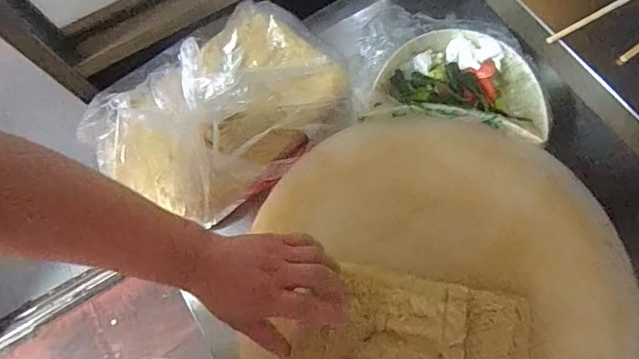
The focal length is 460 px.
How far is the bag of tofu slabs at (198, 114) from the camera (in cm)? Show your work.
Edges: (118, 182), (315, 37)
Real size: about 33.4 cm
Size in pixels = sqrt((315 - 118)^2 + (182 - 37)^2) = 245 px
Distance from the camera = focal length * real size / size in pixels = 460 * 33.4 / 245 = 62.7 cm
